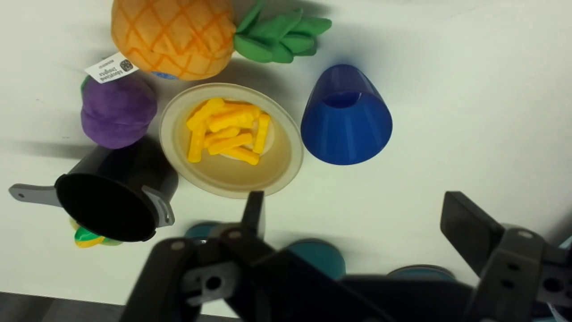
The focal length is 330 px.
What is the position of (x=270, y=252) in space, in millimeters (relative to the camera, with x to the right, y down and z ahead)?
(-5, 27, 99)

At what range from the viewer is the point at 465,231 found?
0.137 m

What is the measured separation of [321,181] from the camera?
43.2cm

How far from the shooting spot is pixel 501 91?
1.087ft

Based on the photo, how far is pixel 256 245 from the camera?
0.108m

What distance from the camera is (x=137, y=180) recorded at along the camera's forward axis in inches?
13.95

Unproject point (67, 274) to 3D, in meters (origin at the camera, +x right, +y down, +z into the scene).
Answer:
(-0.448, 0.230, 0.670)

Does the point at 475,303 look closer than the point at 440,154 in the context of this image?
Yes

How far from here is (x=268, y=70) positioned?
0.334 m

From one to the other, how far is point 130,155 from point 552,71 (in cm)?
44.5

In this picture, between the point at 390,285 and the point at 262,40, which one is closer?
the point at 390,285

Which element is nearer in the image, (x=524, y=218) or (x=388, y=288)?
(x=388, y=288)

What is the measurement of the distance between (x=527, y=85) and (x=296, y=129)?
233 millimetres

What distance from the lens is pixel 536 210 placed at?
439mm

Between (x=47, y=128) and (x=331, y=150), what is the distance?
1.183 feet

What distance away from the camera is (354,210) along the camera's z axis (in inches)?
18.38

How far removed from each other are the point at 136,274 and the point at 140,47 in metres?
0.542

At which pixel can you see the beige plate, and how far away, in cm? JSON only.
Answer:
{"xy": [237, 176], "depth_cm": 40.3}
